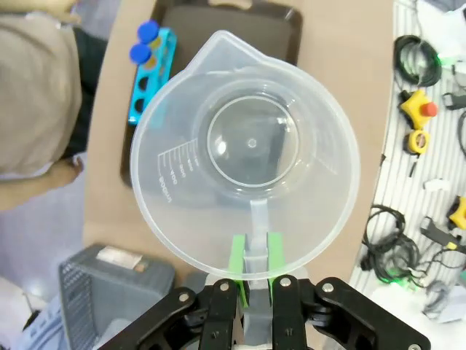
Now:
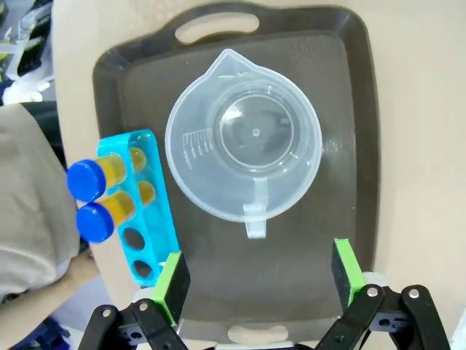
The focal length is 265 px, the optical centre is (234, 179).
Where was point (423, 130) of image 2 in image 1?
[326, 81]
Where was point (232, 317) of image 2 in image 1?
hidden
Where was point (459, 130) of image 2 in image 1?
[353, 89]
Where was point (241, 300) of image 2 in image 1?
hidden
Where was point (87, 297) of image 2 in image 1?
[18, 239]
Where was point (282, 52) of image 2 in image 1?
[257, 22]
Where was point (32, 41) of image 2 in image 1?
out of view
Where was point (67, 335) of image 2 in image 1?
out of view
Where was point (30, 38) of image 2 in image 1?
out of view
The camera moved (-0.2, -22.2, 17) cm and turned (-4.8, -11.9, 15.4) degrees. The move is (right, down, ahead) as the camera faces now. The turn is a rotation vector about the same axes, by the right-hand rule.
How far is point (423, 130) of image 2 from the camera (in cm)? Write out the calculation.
Same point in image 1: (326, 81)
Lens distortion: too large to triangulate
Estimated depth: about 23.6 cm
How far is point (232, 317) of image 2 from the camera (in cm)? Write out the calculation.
Same point in image 1: hidden, so can't triangulate
Estimated depth: about 33.6 cm
